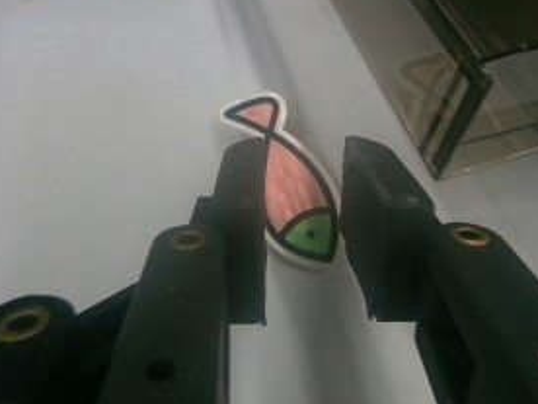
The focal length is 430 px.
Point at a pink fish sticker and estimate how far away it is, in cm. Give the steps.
Pixel: (301, 192)
Edge pixels: (257, 95), (321, 263)
Size in pixels = √((321 - 257)² + (263 - 95)²) = 180 px
Physical size ≈ 5.3 cm
Depth = focal length · physical size / size in pixels = 430 · 5.3 / 180 = 12.7 cm
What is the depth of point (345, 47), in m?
0.160
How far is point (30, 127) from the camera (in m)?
0.137
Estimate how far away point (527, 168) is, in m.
0.134
